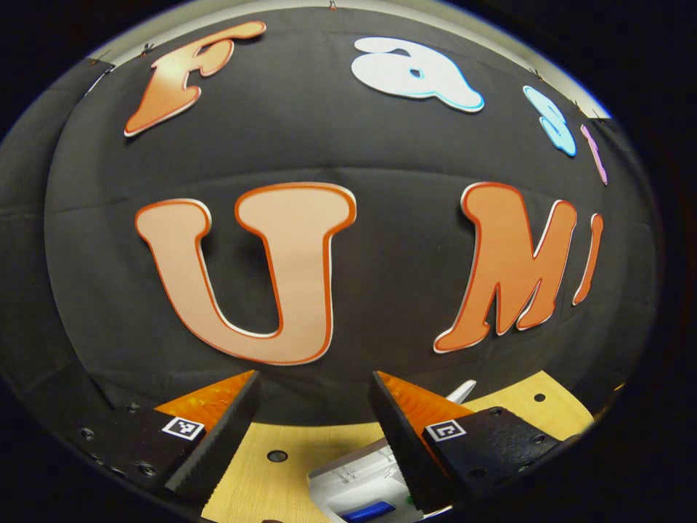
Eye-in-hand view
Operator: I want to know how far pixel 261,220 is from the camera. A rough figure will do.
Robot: 25 centimeters
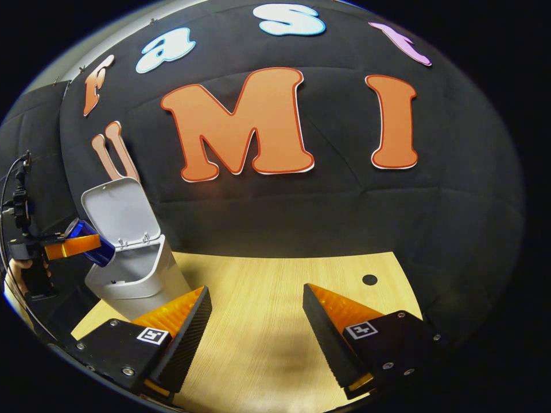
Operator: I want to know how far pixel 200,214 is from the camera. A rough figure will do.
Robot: 64 centimeters
